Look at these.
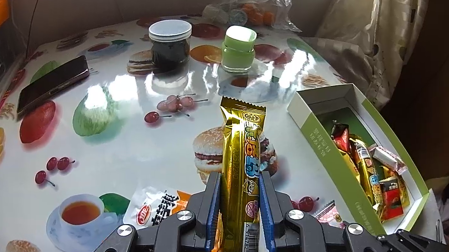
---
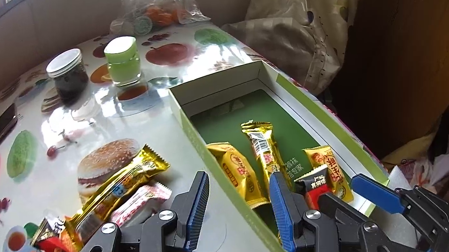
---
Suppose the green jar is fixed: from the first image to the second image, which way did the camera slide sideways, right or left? right
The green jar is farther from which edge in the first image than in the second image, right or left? left
